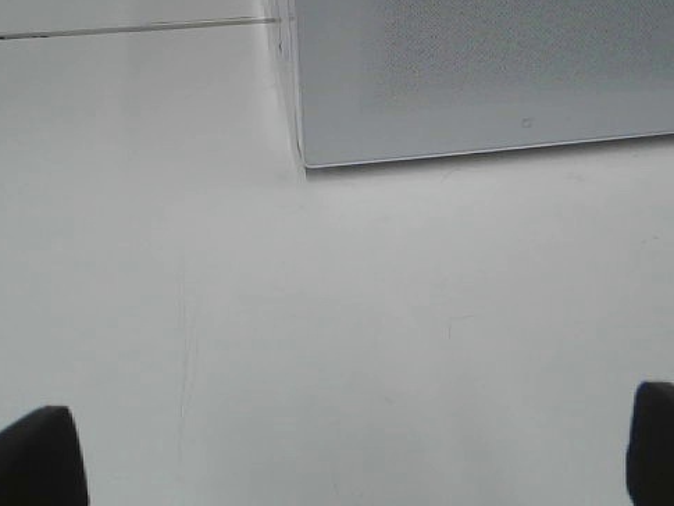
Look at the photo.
How far is the white microwave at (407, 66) from the end effector fingertips?
My estimate: 39 centimetres.

